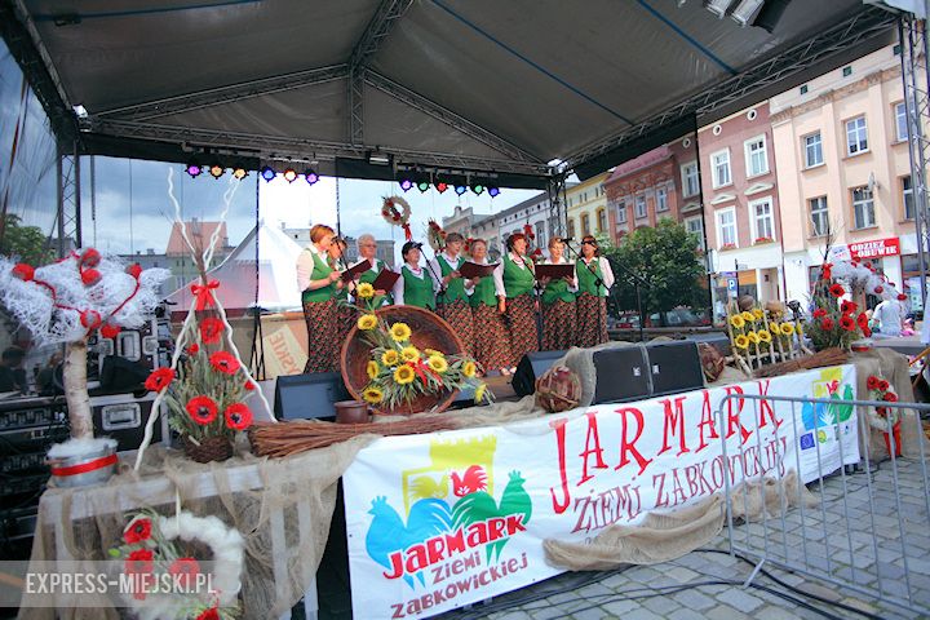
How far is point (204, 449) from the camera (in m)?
2.014
